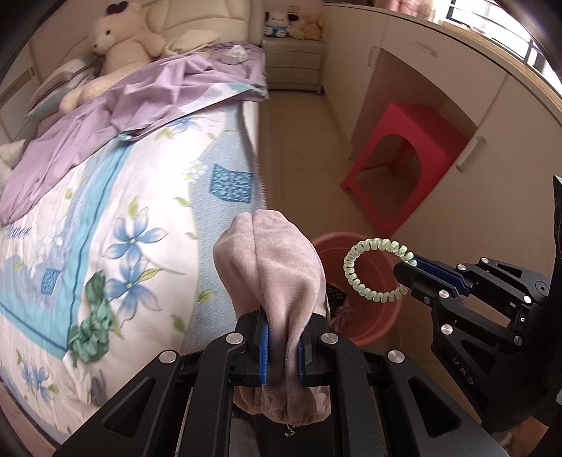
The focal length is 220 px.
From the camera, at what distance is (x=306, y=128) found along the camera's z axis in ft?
3.640

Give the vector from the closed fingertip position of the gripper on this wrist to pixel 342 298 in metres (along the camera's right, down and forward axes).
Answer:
(0.200, 0.146, 0.536)

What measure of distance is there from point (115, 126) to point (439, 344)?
82.6 centimetres

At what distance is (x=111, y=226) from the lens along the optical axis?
13.02 inches

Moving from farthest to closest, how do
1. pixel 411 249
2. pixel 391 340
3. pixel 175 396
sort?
pixel 391 340 > pixel 411 249 > pixel 175 396

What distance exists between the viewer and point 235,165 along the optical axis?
491 millimetres

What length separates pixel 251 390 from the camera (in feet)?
0.318

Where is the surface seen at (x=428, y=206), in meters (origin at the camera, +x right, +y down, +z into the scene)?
(0.368, -0.088, 0.442)

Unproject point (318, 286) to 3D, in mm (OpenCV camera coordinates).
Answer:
(19, 21, 103)

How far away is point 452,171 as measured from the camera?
0.339 meters

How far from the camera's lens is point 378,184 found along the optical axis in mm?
936

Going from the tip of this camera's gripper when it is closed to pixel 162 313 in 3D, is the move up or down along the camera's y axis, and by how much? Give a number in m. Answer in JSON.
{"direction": "down", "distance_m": 0.074}

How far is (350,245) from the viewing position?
20.48 inches

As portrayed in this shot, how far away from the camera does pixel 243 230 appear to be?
126mm

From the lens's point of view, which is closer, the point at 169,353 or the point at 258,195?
the point at 169,353

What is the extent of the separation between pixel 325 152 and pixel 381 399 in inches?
44.11

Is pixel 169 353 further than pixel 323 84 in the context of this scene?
No

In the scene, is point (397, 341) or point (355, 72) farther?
point (355, 72)

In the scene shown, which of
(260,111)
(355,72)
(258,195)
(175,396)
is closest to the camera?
(175,396)

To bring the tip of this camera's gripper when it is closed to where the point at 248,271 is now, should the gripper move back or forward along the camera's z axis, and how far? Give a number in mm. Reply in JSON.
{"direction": "back", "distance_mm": 25}

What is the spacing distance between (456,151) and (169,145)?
2.523ft

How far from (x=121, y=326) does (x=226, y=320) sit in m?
0.177

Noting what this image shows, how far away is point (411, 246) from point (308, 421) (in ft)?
1.889

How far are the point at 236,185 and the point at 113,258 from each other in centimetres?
30.2

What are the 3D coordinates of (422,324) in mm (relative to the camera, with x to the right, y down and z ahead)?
(381, 221, 463)

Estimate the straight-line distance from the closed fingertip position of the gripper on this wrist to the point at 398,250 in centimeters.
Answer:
9.3

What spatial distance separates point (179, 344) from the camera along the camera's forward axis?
0.900 feet
